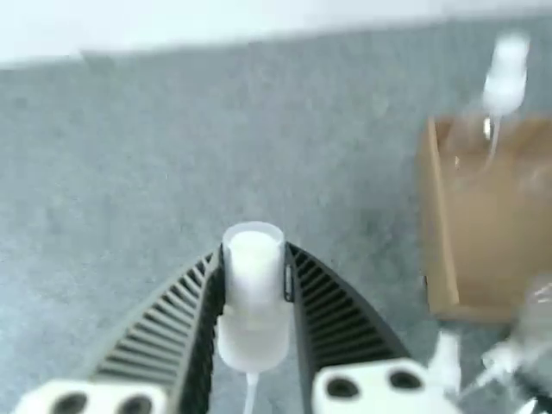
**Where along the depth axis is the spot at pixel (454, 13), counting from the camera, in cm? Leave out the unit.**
51.0

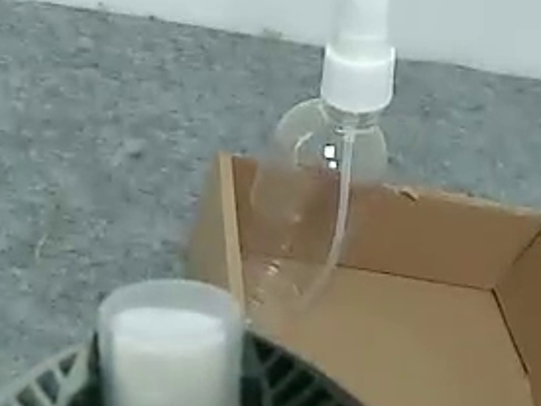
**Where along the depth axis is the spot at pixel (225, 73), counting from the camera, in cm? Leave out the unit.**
56.1

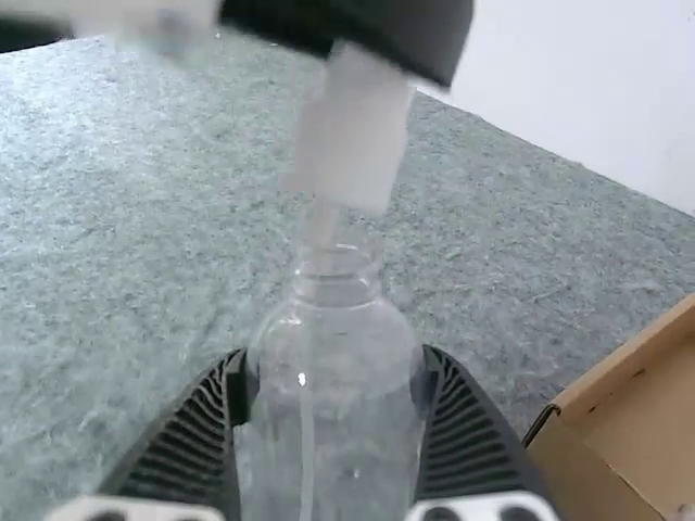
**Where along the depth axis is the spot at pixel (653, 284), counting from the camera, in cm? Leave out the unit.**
39.0

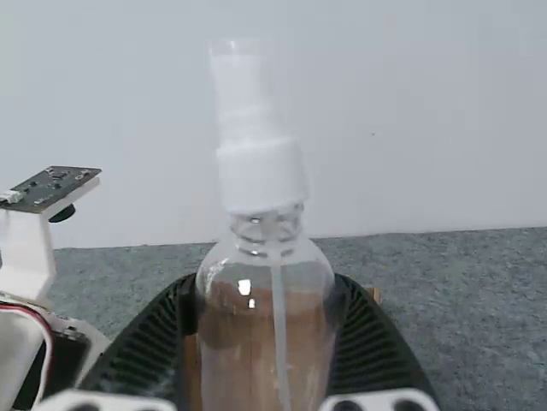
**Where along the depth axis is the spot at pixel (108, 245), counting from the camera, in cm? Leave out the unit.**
63.3

